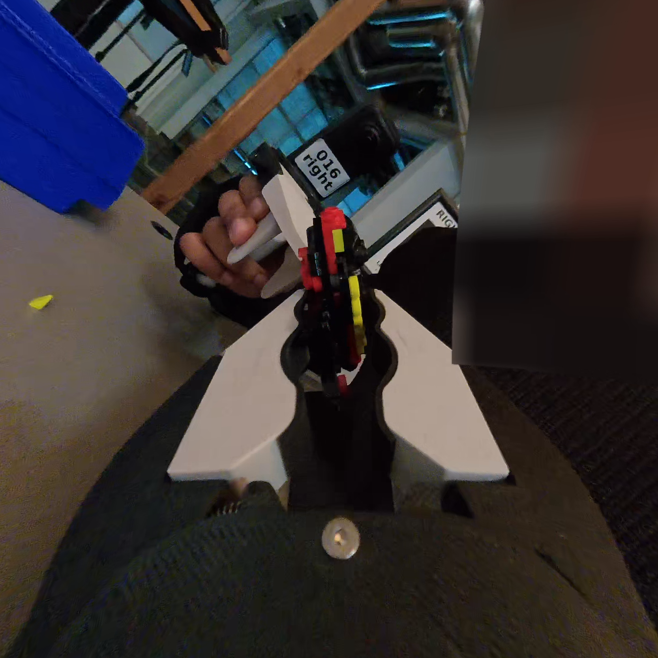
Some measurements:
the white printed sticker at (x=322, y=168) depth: 260 millimetres
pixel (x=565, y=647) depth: 40 millimetres
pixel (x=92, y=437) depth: 177 millimetres
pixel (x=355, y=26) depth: 2220 millimetres
